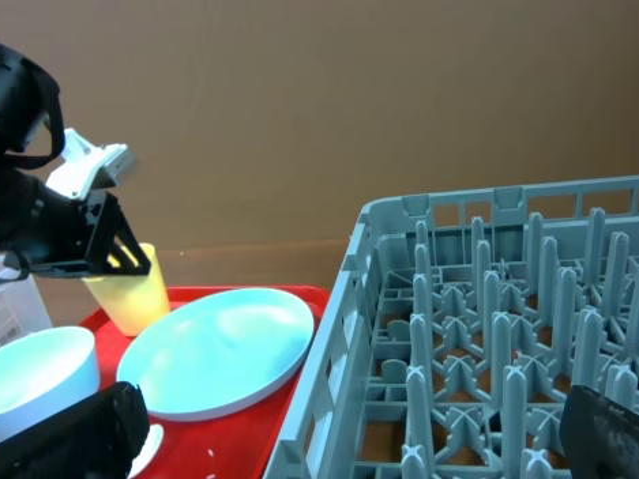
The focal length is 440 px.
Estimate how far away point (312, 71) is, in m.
0.57
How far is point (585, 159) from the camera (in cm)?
56.0
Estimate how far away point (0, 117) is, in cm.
30.7
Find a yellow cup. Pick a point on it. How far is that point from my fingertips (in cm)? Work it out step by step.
Where the fingertips would meet: at (348, 405), depth: about 9.5 cm
Yellow cup: at (131, 298), depth: about 45.7 cm
Forward = object depth - fingertip depth = 45.7 - 9.5 = 36.2 cm
Right of the fingertips: about -22.7 cm
Down from the fingertips: about 2.2 cm
Distance = sqrt(forward^2 + right^2 + down^2) = sqrt(36.2^2 + (-22.7)^2 + 2.2^2) = 42.8 cm
